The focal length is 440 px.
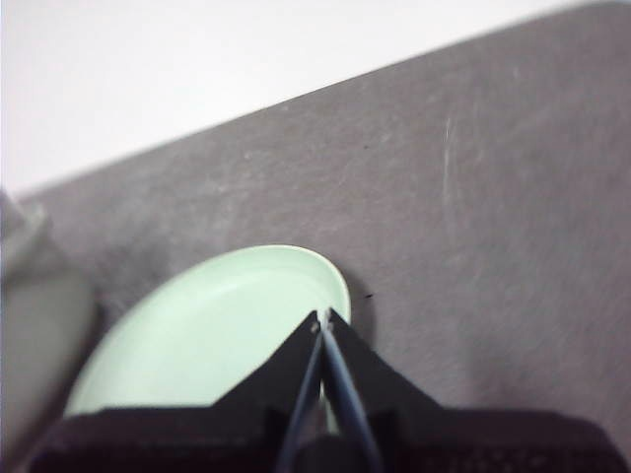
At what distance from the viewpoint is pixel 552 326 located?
0.791 ft

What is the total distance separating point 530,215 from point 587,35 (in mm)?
352

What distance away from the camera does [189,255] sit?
45.2 centimetres

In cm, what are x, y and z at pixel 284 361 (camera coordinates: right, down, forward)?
(-0.8, 2.7, 9.6)

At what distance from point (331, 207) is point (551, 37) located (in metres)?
0.384

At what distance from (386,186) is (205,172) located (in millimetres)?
309

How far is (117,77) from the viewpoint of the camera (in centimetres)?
76.4

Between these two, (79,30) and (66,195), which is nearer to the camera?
(79,30)

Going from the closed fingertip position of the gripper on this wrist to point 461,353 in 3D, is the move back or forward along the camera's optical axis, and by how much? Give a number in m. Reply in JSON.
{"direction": "forward", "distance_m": 0.115}

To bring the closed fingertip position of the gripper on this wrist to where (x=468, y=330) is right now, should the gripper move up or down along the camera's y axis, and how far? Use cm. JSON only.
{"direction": "down", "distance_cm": 3.0}

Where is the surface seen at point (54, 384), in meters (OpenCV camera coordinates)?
(-0.195, 0.109, 0.324)

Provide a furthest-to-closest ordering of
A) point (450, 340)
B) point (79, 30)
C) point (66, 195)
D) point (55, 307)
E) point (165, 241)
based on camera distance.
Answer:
point (66, 195), point (79, 30), point (165, 241), point (55, 307), point (450, 340)

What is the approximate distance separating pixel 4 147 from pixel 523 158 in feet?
2.997

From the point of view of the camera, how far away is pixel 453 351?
0.826ft

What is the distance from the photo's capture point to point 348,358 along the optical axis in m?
0.098

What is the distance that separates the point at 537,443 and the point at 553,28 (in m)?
0.672

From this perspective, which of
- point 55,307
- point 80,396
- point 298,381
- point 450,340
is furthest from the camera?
point 55,307

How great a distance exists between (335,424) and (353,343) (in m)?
0.020

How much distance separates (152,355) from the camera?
0.336 meters

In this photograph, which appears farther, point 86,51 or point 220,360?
point 86,51

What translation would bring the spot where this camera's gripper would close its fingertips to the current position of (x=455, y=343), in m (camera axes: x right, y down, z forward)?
(0.076, 0.036, 0.122)

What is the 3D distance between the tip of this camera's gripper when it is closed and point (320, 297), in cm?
18.2

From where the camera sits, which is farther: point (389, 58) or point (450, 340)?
point (389, 58)

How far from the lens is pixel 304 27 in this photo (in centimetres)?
70.5

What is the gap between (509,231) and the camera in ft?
1.021

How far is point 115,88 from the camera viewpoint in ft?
2.540

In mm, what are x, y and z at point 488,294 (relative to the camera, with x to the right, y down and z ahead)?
(101, 36, 274)
